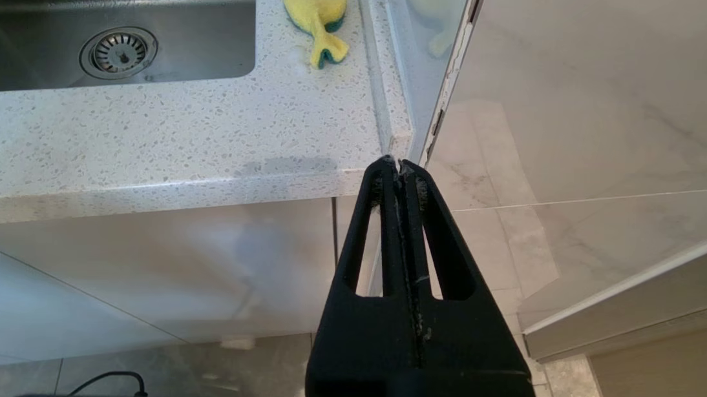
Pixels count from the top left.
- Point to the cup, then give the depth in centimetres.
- I don't see the cup anywhere in the frame.
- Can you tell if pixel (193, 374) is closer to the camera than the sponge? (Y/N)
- N
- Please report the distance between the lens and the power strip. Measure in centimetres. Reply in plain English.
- I don't see a power strip.
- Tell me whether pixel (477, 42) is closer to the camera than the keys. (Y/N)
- I'd need a view that shows the keys, and this one doesn't.
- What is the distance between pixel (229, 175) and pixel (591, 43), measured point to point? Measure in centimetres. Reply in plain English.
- They're about 23.3 centimeters apart.
